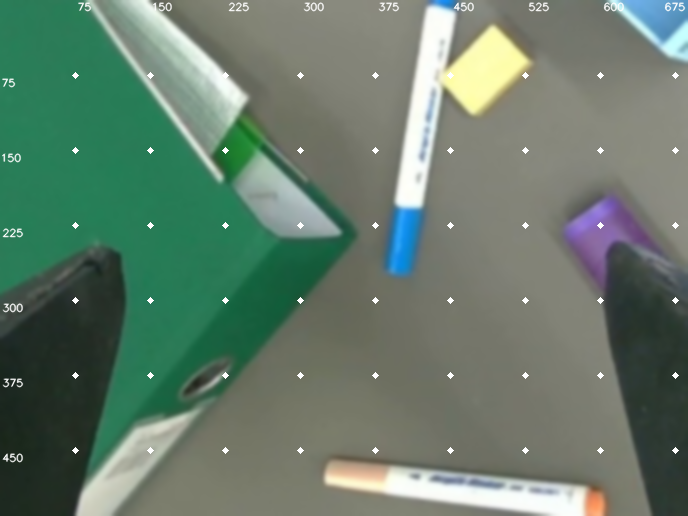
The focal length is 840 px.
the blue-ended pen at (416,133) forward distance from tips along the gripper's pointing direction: 159 mm
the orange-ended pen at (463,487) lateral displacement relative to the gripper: Right 45 mm
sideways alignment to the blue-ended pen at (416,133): Right 24 mm
